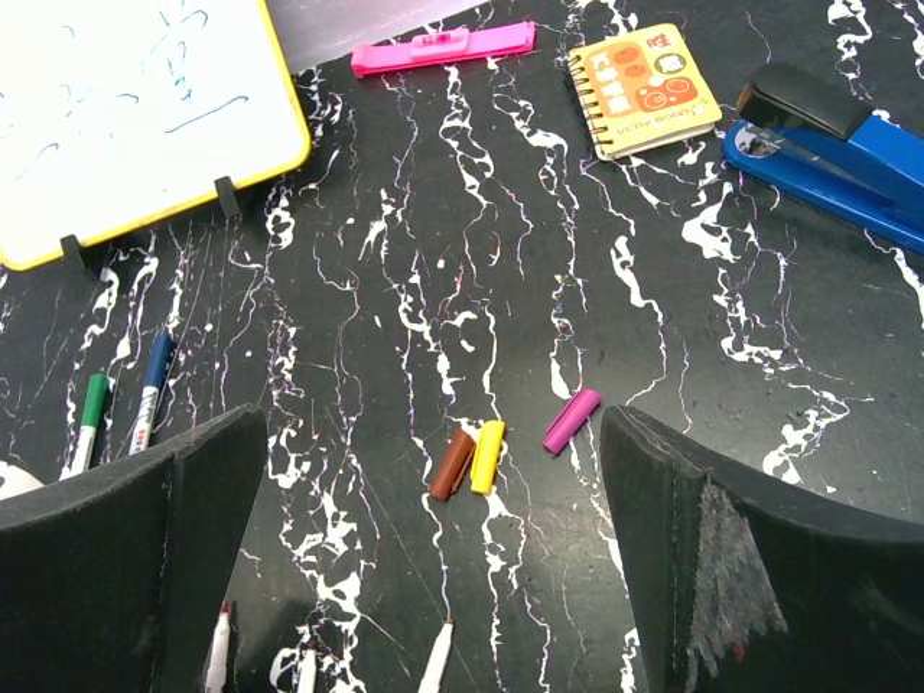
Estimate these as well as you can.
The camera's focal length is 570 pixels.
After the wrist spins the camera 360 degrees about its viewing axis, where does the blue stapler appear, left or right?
Right

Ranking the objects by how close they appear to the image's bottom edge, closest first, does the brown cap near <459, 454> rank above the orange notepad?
Yes

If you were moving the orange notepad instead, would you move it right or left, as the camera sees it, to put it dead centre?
Left

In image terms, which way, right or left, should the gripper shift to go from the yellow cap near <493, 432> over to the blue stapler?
Right

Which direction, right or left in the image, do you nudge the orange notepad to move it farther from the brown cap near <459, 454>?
Right

